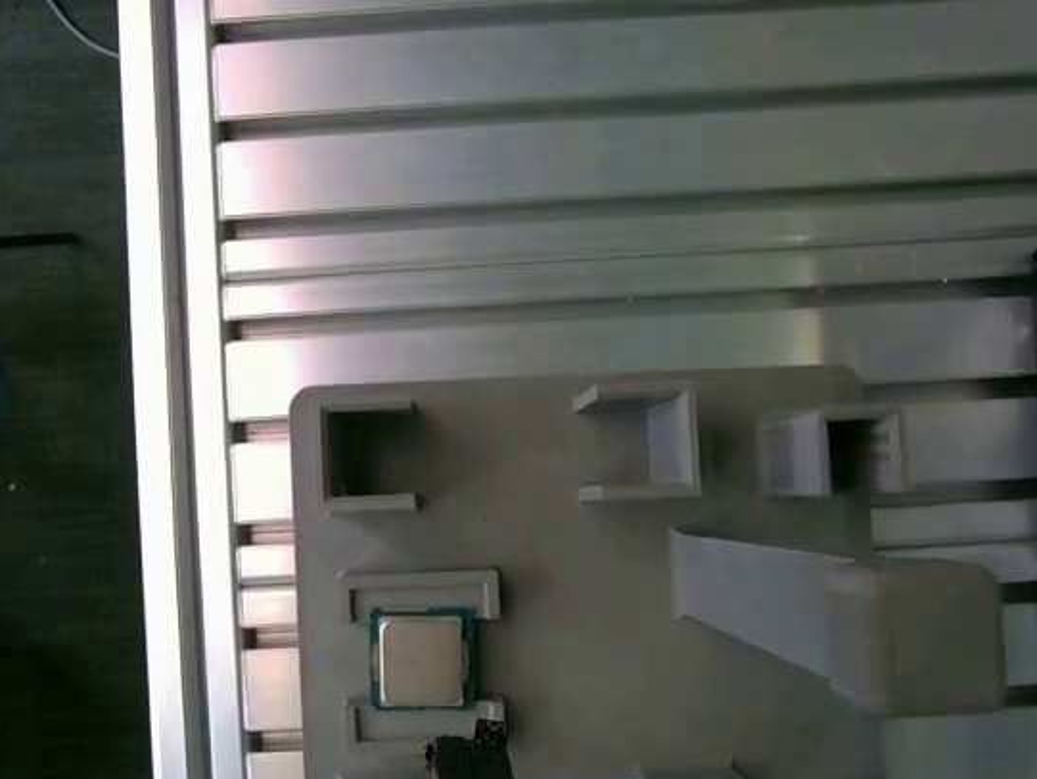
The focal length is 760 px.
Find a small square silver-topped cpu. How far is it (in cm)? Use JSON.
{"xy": [422, 653], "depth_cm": 27.3}
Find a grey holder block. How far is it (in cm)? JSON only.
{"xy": [823, 442], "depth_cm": 24.8}
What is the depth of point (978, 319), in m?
0.294
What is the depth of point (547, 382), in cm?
29.0
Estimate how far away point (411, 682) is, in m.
0.273
